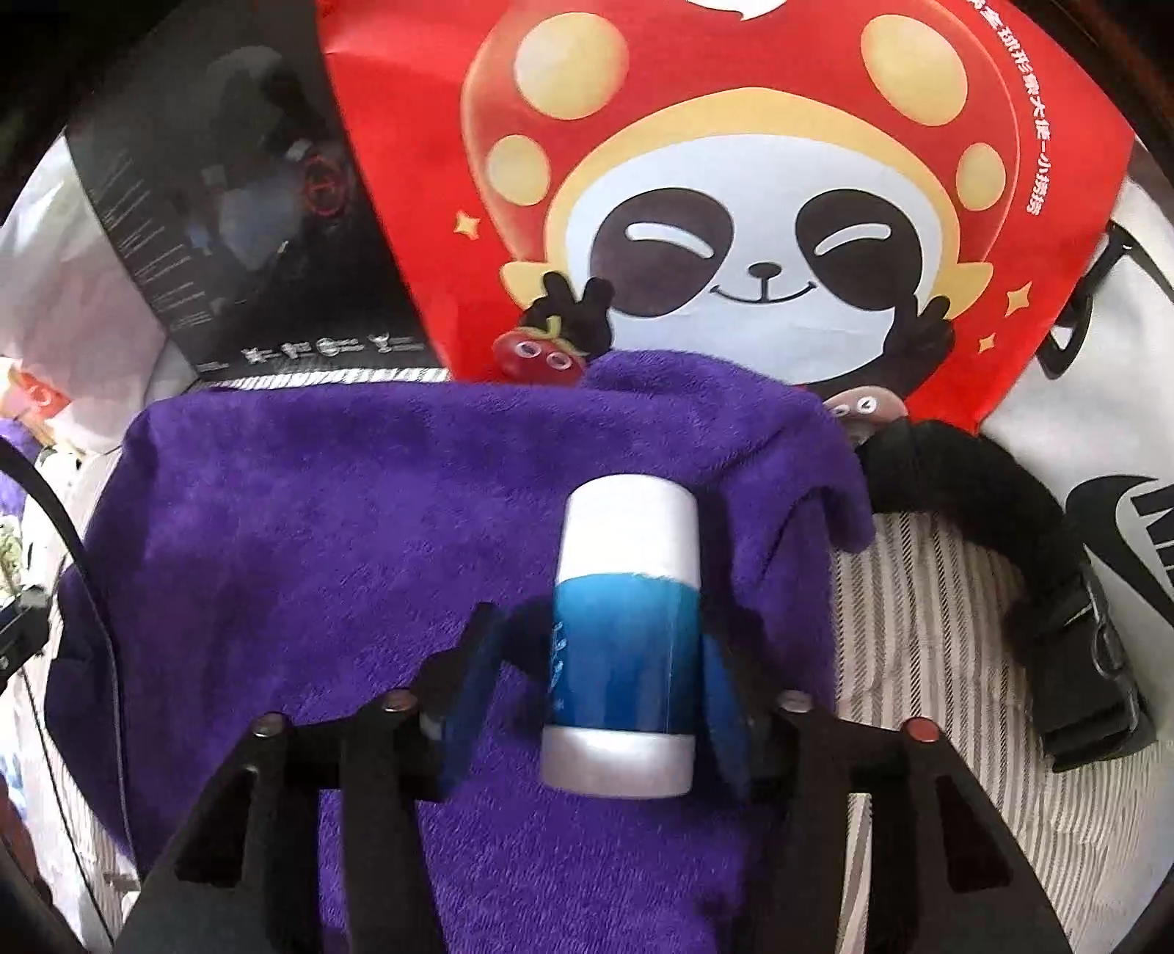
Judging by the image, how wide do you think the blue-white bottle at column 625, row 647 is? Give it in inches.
1.3 in.

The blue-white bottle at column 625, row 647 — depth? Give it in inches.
3.6 in.

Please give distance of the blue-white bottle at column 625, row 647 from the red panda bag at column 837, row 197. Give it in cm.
11.7 cm.

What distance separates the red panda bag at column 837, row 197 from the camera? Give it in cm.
8.0 cm.

